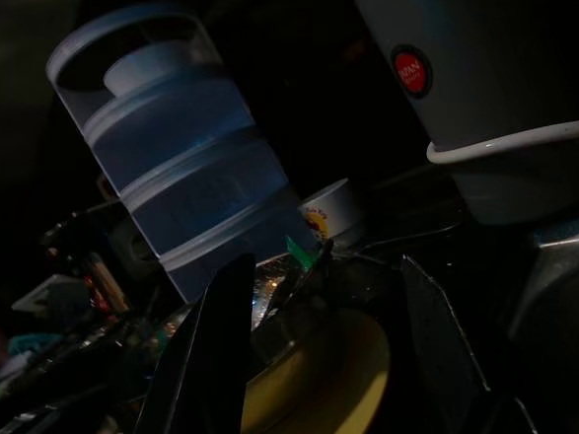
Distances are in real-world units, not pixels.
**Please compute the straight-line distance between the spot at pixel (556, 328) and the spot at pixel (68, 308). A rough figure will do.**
Around 112 cm.

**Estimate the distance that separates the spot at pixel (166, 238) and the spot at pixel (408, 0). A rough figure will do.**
Around 42 cm.

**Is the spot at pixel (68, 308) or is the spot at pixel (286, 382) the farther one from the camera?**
The spot at pixel (68, 308).

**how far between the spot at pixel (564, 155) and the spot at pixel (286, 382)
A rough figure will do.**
Around 26 cm.

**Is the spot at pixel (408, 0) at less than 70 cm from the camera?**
Yes.

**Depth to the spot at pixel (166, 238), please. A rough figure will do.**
Around 57 cm.

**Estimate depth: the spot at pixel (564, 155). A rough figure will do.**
Around 30 cm.

